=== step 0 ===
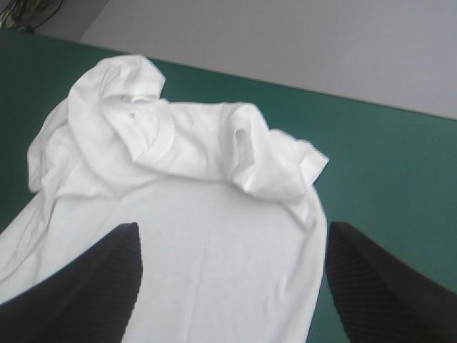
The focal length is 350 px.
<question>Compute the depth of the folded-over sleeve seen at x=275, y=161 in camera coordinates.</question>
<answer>444 mm</answer>
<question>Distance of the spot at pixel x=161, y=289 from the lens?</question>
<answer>426 mm</answer>
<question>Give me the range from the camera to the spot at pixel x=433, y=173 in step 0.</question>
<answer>436 mm</answer>
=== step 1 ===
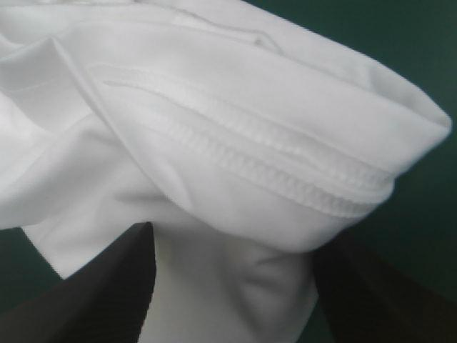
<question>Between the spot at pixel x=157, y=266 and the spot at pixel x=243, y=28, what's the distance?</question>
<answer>89 mm</answer>
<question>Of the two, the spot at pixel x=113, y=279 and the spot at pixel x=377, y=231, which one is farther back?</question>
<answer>The spot at pixel x=377, y=231</answer>
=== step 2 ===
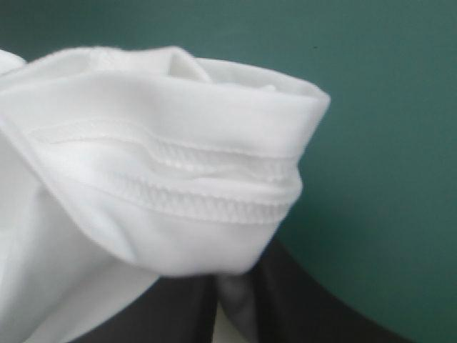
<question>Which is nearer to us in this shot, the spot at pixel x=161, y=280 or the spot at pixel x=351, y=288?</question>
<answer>The spot at pixel x=161, y=280</answer>
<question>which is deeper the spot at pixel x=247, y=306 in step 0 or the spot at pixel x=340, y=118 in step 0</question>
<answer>The spot at pixel x=340, y=118 in step 0</answer>
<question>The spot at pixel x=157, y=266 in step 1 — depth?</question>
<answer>130 mm</answer>
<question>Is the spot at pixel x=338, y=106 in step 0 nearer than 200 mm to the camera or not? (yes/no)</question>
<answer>No</answer>
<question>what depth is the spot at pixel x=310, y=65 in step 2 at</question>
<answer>179 mm</answer>
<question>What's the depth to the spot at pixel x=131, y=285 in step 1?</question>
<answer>98 mm</answer>
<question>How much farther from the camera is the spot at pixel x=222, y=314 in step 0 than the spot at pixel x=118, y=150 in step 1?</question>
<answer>269 mm</answer>
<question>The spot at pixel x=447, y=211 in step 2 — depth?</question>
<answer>171 mm</answer>
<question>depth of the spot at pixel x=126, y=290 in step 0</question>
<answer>107 mm</answer>
